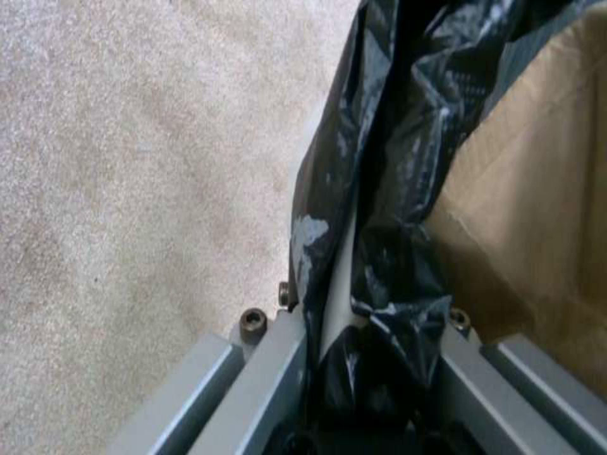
Find the depth of pixel x=98, y=180. Roughly is fine.
From the viewpoint of this photo, pixel x=98, y=180 is 35 centimetres away.

What margin of depth does pixel x=155, y=306 have over pixel x=59, y=320? Roughly is fine.
Depth-wise, pixel x=155, y=306 exceeds pixel x=59, y=320 by 7 centimetres.

When you look at this picture and think about how far things are from the camera, which would you say is nearer, pixel x=196, y=212 or pixel x=137, y=192?
Of pixel x=196, y=212 and pixel x=137, y=192, the camera is closer to pixel x=137, y=192.

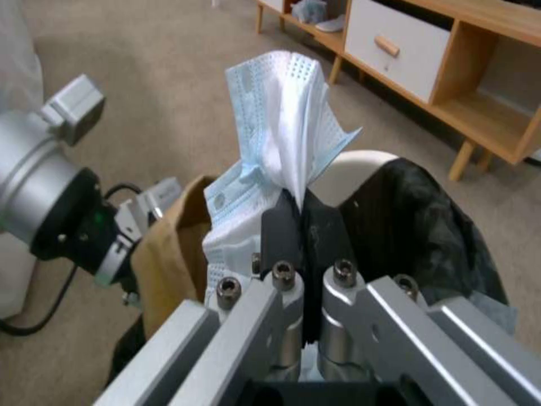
Find the depth of pixel x=201, y=32. Roughly is fine.
From the viewpoint of this photo, pixel x=201, y=32 is 186 centimetres away.

What margin of depth does pixel x=164, y=155 have over pixel x=90, y=226? Roughly is fine.
Depth-wise, pixel x=164, y=155 exceeds pixel x=90, y=226 by 76 centimetres.

When you look at this picture and think about how far things are from the camera, which would you say is nearer, pixel x=415, y=120 or pixel x=33, y=136?
Of pixel x=415, y=120 and pixel x=33, y=136, the camera is closer to pixel x=33, y=136.

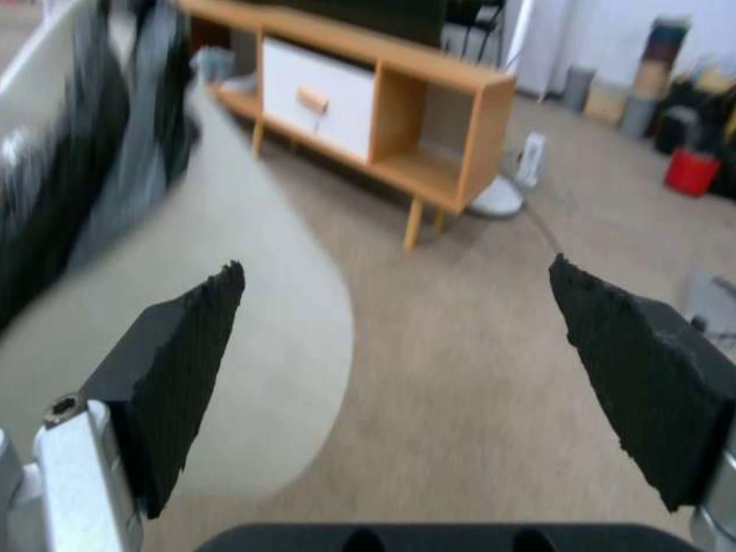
Find the depth of pixel x=405, y=479. Roughly is fine.
From the viewpoint of this photo, pixel x=405, y=479 is 62 centimetres away.

What margin of depth does pixel x=306, y=102 have over pixel x=547, y=339? Roughly is fine.
Depth-wise, pixel x=306, y=102 exceeds pixel x=547, y=339 by 27 centimetres.

When you look at this picture and think about how far things are from the camera, which would you say is nearer, pixel x=572, y=55 or pixel x=320, y=202?
Of pixel x=572, y=55 and pixel x=320, y=202, the camera is closer to pixel x=320, y=202.

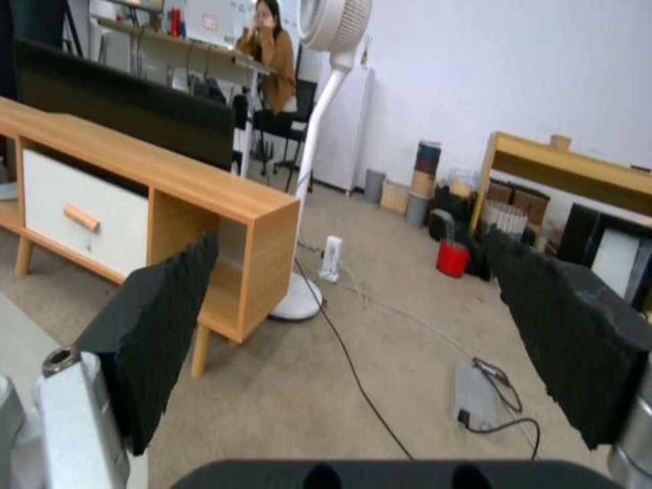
Find the depth of pixel x=275, y=46. Roughly is fine.
From the viewpoint of this photo, pixel x=275, y=46 is 258 centimetres away.

What margin of depth does pixel x=195, y=51 have over pixel x=309, y=263? Roughly is fine.
Depth-wise, pixel x=195, y=51 exceeds pixel x=309, y=263 by 35 centimetres.

When you look at this picture and think about how far things are from the camera, which would you say is nearer, pixel x=281, y=407 or pixel x=463, y=72?
Of pixel x=281, y=407 and pixel x=463, y=72, the camera is closer to pixel x=281, y=407.

